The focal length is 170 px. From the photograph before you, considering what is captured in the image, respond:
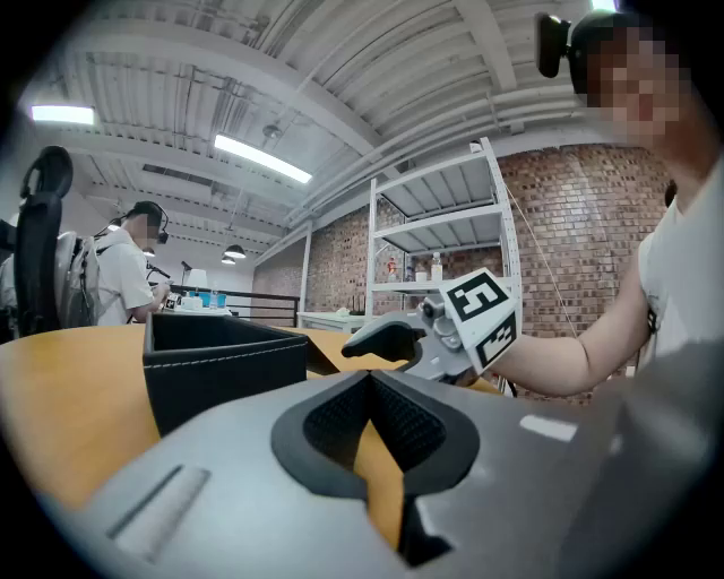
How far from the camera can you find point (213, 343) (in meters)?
0.293

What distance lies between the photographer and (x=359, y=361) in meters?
0.417

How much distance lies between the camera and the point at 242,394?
0.399 feet

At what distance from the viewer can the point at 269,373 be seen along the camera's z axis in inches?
5.94

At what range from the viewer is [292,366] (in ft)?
0.569

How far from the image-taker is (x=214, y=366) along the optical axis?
0.104 m

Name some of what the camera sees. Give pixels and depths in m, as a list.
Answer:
- box wall [221,368]: 0.109 m
